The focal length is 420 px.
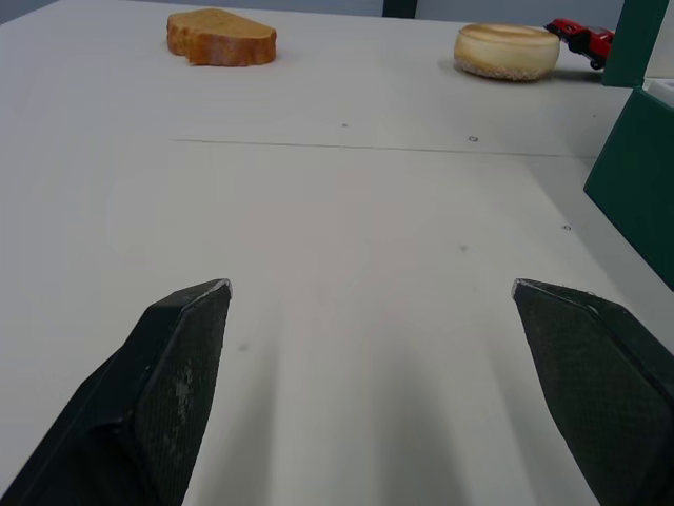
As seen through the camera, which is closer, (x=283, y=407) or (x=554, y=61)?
(x=283, y=407)

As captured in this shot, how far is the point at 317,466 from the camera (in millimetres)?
111

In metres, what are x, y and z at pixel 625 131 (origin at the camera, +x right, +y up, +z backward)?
(0.142, 0.060, -0.204)

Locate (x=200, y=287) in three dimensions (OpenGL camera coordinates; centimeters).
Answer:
(-2.9, -0.7, -8.9)

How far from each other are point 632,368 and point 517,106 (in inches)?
12.39

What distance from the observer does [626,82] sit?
0.672 ft

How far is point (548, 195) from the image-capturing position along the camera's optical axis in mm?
226

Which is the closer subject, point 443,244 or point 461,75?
point 443,244

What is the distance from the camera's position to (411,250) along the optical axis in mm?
184

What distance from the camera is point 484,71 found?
0.371 metres

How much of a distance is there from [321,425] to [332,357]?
0.024m

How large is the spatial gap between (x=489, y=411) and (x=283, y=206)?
0.128 meters

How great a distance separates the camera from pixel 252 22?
0.393 metres

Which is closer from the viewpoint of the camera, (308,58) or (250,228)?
(250,228)

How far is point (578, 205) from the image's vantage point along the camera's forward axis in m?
0.221

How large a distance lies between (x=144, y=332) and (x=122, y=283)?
0.103 metres

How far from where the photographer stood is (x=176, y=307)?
0.075m
